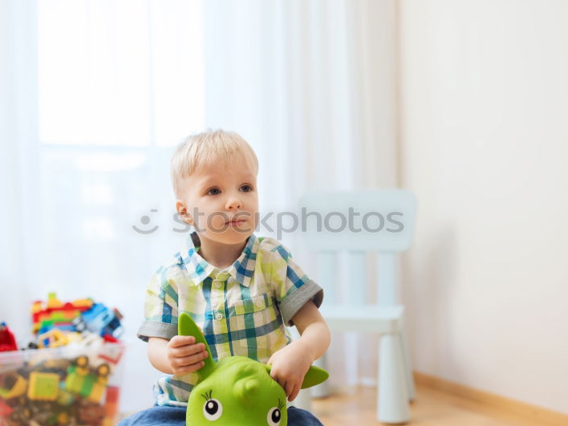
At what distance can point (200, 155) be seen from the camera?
3.40 ft

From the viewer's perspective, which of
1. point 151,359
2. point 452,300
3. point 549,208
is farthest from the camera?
point 452,300

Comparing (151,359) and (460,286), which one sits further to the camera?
(460,286)

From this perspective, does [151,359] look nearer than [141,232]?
Yes

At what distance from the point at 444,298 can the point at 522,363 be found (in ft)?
1.13

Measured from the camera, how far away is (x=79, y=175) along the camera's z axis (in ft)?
6.10

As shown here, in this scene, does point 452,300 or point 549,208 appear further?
point 452,300

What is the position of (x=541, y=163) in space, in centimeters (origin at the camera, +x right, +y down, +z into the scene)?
(67, -13, 176)

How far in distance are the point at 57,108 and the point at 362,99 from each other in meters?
0.98

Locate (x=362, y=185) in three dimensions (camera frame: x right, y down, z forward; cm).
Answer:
(26, -9, 224)

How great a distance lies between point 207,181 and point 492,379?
4.15 ft

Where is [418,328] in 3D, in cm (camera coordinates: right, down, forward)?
(45, 38, 223)

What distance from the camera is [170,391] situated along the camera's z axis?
1.04 m

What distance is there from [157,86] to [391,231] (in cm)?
82

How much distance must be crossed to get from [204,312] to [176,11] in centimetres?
122

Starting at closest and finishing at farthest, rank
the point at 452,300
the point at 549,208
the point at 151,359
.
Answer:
the point at 151,359 < the point at 549,208 < the point at 452,300

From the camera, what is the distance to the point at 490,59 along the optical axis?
192 cm

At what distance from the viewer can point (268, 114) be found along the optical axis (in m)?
2.10

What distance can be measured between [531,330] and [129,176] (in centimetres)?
118

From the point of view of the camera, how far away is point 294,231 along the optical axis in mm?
2108

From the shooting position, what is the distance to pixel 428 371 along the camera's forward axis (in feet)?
7.20

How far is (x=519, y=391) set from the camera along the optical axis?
6.03 feet

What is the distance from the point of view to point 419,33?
2222 millimetres
